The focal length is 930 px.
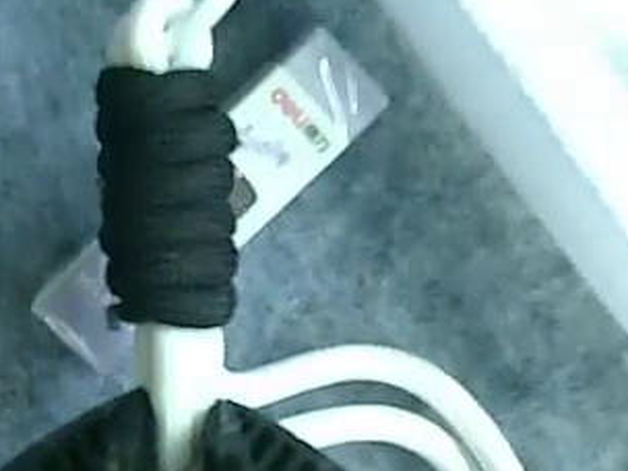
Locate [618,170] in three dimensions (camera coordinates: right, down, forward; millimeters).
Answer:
(39, -8, 123)

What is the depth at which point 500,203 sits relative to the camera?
0.162 meters

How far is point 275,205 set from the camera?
0.460 feet

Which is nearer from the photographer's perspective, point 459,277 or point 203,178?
point 203,178

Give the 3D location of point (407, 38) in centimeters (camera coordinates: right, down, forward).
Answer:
(1.5, -3.2, 15.3)

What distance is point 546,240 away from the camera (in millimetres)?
164

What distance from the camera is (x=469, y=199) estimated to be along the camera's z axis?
0.161 metres

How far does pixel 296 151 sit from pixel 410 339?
0.043 m

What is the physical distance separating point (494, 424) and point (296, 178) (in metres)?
0.061

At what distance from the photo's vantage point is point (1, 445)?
15.5 cm

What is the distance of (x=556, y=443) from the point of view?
170 mm

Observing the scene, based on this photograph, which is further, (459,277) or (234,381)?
(459,277)

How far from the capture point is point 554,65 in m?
0.120

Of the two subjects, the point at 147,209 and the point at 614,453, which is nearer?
the point at 147,209

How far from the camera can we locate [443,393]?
6.14 inches

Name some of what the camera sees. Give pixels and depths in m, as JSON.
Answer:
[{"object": "small white boxy eraser", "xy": [306, 110], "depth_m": 0.138}]

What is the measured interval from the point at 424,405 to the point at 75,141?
75 millimetres

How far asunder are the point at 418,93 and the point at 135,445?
76 millimetres
